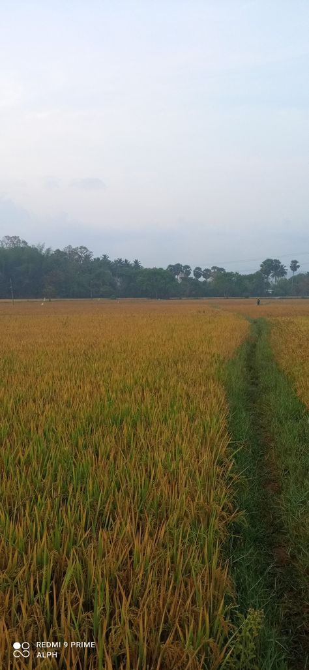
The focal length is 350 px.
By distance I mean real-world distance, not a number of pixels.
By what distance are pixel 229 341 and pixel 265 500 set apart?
6.76 metres

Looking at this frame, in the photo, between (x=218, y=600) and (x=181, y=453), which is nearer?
(x=218, y=600)

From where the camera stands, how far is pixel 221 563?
194 centimetres

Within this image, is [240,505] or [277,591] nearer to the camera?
[277,591]

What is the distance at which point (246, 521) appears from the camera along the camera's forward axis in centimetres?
247

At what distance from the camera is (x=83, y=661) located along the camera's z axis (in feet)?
4.28

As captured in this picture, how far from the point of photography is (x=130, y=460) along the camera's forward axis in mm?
2705

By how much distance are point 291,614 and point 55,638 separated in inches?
51.6

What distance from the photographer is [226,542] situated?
218 cm

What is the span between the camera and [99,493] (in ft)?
7.38

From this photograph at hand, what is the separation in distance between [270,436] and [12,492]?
310 centimetres

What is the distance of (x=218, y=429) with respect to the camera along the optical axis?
343cm

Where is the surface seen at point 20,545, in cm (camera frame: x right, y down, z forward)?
(-64, 101, 171)

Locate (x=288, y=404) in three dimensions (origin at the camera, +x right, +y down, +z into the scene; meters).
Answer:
(1.84, 0.95, 4.86)

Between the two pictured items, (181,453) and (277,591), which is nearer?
(277,591)

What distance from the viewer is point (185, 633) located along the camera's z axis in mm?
1392

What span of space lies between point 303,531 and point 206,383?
2.83 m

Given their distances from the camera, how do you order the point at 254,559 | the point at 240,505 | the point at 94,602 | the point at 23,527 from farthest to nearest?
the point at 240,505 → the point at 254,559 → the point at 23,527 → the point at 94,602

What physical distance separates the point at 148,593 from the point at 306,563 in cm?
116

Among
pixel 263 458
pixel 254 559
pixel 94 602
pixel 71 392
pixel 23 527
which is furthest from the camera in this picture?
pixel 71 392

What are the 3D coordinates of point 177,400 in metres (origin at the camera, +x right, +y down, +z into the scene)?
(0.27, 0.76, 4.16)

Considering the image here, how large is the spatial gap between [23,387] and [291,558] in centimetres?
362

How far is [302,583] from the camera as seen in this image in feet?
6.79
